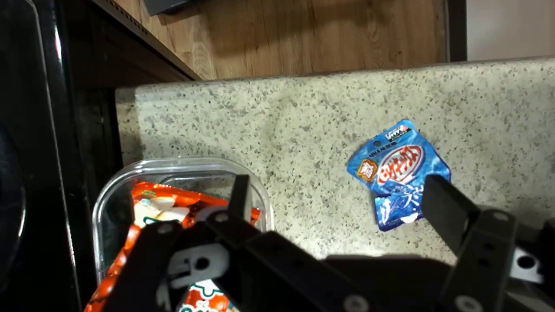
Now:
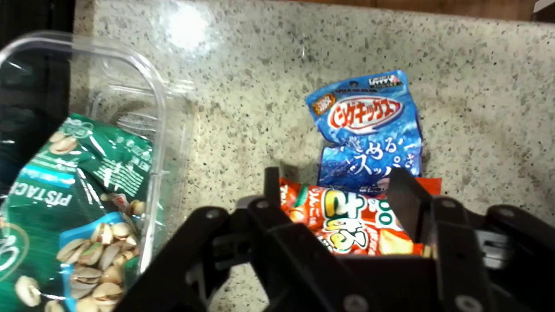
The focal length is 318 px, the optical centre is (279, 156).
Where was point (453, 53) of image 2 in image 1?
[450, 95]
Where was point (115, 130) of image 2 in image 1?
hidden
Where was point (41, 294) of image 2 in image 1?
out of view
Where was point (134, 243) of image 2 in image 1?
out of view
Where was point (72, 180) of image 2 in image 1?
hidden
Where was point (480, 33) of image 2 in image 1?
[466, 76]
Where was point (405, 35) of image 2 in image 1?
[413, 87]
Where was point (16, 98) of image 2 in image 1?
[111, 221]
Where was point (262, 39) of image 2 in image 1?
[300, 110]
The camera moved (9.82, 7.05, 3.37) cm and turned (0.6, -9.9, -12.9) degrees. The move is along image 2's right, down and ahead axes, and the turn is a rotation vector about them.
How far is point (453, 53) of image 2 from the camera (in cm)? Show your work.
Match in image 1: (450, 95)
Lens distortion: small
Corrected for the turn = (450, 95) rotated by (-0.6, 9.9, 12.9) degrees = (539, 142)
Disparity in y = 142 - 53 = 89 px
Pixels from centre = 142 - 156 = -14 px
Depth = (focal length · move down - pixels from centre · move ahead) / disparity = (318 · 7.05 - (-14) · 3.37) / 89 = (2241.9 - (-47.18)) / 89 = 2289.08 / 89 = 25.7 cm
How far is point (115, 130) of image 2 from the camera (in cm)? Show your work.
Match in image 1: hidden, so can't triangulate
Estimated depth ≈ 24.6 cm
